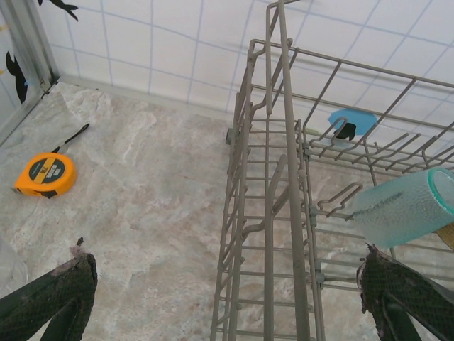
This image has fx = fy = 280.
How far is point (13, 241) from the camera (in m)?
0.316
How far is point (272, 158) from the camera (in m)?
0.442
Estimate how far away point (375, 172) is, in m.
0.475
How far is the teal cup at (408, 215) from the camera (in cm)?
30.7
